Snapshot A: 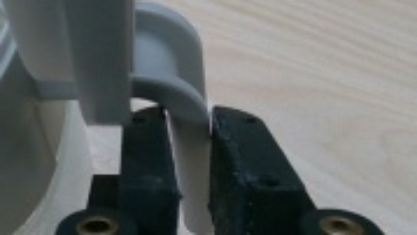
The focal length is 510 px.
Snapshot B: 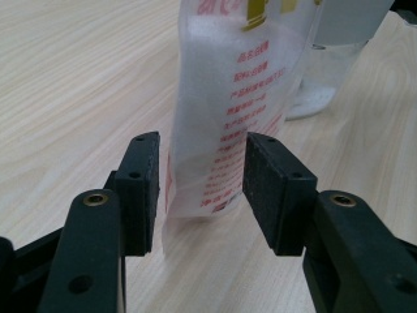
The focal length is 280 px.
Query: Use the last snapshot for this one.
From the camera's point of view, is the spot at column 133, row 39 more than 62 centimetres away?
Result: no
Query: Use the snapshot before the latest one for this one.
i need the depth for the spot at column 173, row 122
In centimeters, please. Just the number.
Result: 10.6
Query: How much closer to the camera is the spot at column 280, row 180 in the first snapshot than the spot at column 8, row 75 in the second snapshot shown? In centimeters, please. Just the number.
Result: 14.5
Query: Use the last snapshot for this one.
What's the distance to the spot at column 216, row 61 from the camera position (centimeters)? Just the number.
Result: 8.7
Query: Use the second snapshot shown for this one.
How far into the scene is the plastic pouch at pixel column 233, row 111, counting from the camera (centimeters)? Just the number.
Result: 10.1
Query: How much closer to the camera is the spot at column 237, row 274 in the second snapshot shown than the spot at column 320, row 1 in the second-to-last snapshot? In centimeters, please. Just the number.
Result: 10.1
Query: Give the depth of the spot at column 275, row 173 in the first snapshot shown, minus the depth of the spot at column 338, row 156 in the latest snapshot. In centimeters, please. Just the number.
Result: -14.1
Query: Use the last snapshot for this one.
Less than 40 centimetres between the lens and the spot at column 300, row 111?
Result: yes
